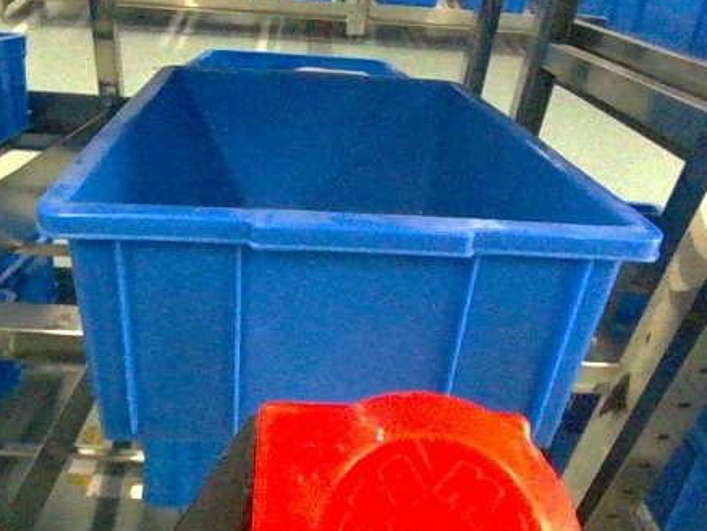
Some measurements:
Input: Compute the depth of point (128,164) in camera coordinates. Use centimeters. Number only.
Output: 49.2
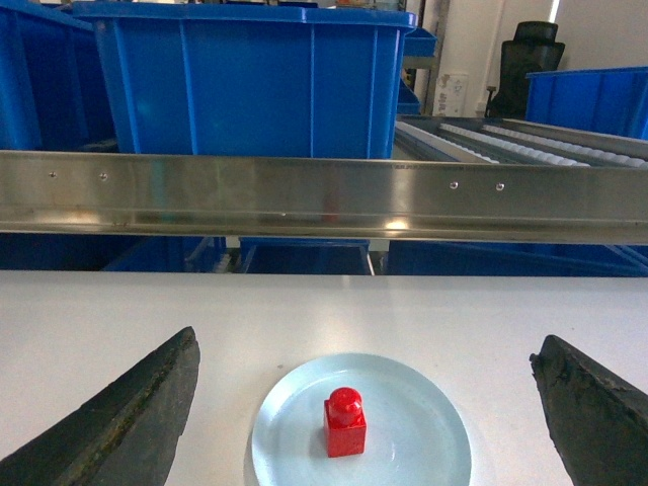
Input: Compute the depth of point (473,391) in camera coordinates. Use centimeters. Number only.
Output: 40.8
